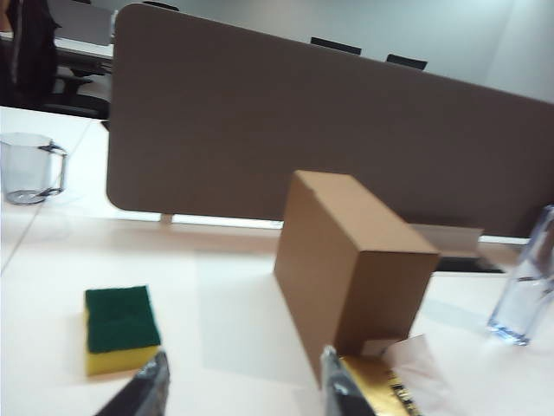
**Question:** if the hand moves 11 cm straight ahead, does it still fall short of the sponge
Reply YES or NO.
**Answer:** YES.

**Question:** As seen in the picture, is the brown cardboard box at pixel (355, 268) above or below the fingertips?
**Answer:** Above.

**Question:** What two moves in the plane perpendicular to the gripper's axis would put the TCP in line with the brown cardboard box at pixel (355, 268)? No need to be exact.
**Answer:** 7 cm right, then 15 cm down.

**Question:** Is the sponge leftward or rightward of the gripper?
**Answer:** Left.

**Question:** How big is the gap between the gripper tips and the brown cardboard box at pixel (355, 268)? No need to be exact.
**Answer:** 29 cm.

